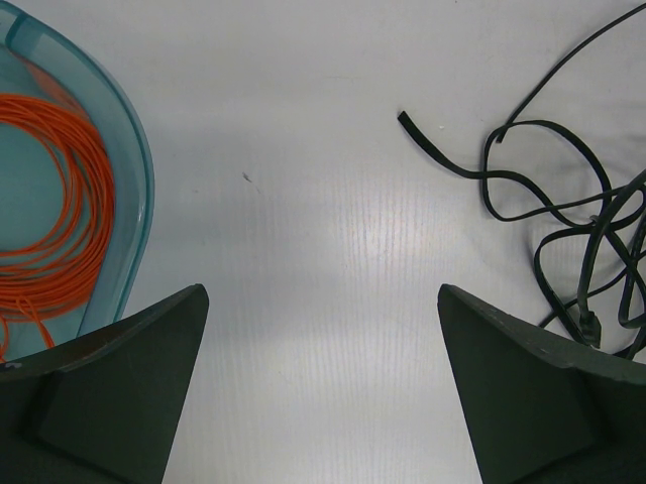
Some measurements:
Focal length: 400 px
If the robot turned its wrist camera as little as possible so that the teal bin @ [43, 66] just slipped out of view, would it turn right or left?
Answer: Right
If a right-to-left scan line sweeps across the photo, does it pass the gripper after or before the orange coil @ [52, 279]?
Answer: Before
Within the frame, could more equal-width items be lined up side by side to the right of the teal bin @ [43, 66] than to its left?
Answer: Yes
